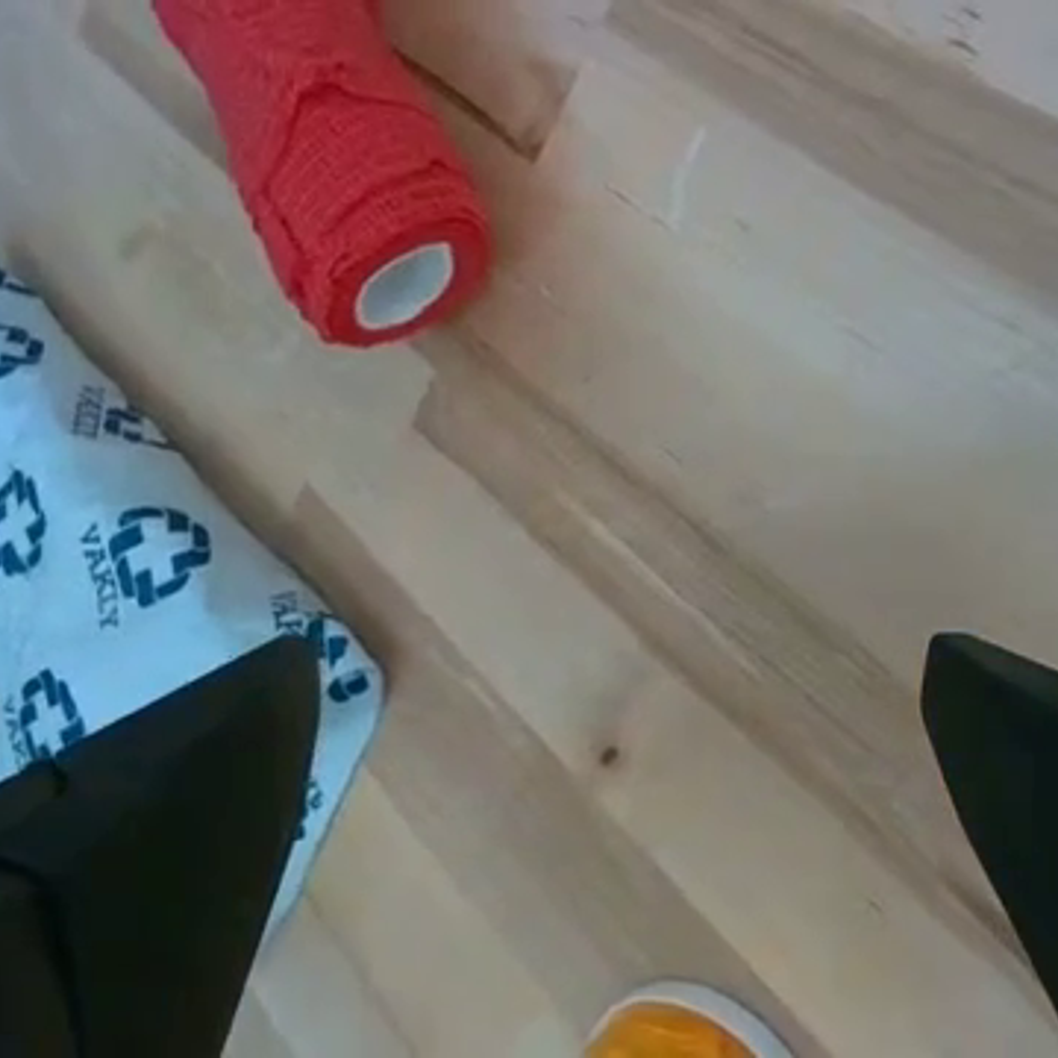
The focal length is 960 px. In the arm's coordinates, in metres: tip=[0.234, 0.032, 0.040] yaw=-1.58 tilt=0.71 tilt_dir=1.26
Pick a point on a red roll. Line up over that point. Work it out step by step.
Red roll: at (342, 177)
Where the gripper would land: (840, 606)
Error right in the image ≈ -0.069 m
Error up in the image ≈ 0.066 m
Image right, in the arm's axes = (cos(yaw), sin(yaw)) = (cos(-1.58), sin(-1.58)) = (-0.009, -1.000)
Image up, in the arm's axes = (-sin(yaw), cos(yaw)) = (1.000, -0.009)
Move = error right × image right + error up × image up = -0.069 × (-0.009, -1.000) + 0.066 × (1.000, -0.009) = (0.067, 0.068) m
Target = tip + move = (0.234, 0.032) + (0.067, 0.068) = (0.301, 0.100) m
Distance to move = √(0.067² + 0.068²) = 0.095 m
Lined up already (within 0.02 m)? 0.095 ≥ 0.02, so no
